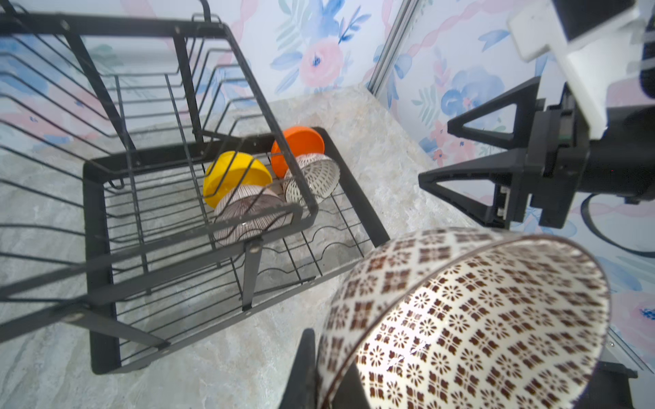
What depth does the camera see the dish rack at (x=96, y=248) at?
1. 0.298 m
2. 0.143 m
1. 0.298 m
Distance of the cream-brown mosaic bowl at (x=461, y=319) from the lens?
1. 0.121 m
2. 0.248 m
1. 0.121 m
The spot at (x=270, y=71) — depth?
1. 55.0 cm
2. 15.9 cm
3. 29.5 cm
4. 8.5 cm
1. 55.0 cm
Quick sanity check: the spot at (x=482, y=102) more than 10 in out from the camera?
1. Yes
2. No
1. Yes
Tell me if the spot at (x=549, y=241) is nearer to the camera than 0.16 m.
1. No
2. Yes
2. Yes
